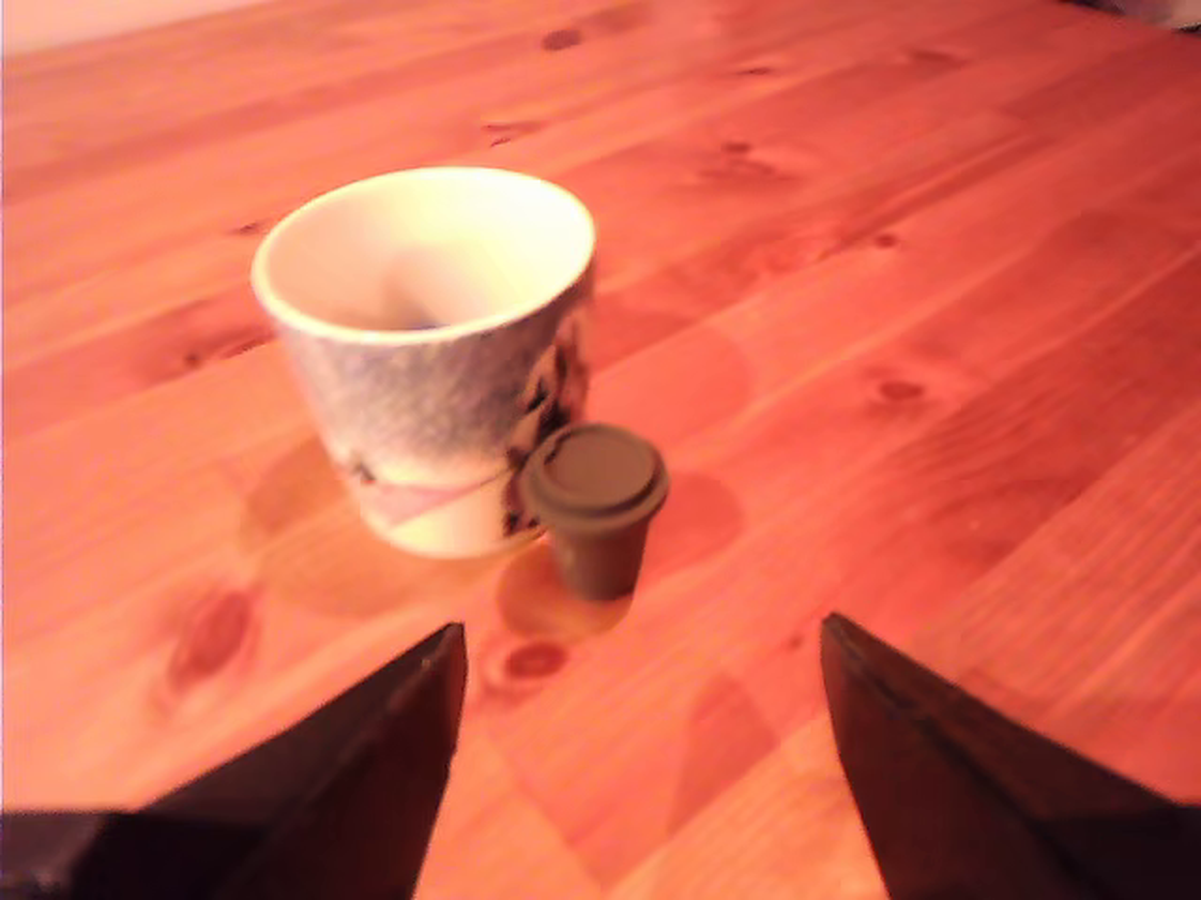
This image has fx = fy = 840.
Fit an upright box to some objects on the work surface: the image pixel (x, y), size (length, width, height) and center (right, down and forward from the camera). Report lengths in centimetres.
1. small brown cup: [597, 492], [3.3, 3.3, 4.3], [-0.1, 2.1, 22.1] cm

